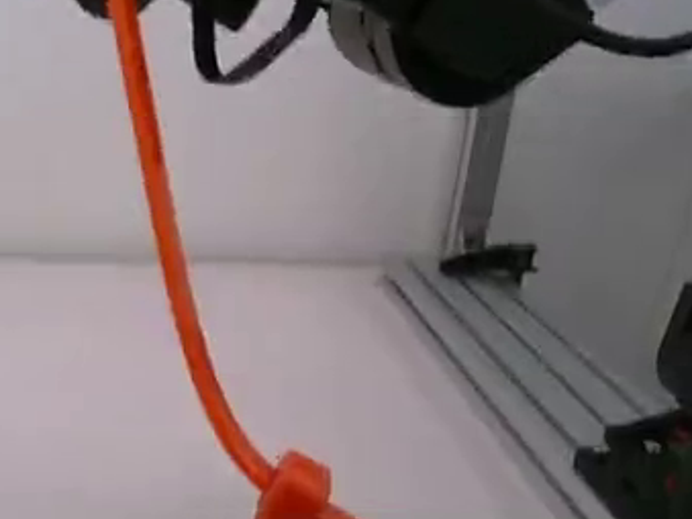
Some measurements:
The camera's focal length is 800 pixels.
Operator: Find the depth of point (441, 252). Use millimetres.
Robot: 974 mm
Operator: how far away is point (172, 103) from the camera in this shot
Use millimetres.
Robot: 859 mm
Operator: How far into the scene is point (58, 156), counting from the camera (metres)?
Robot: 0.849 m
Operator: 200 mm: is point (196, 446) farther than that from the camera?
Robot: yes
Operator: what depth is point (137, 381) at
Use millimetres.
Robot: 646 mm
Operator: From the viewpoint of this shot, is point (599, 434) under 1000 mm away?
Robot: yes
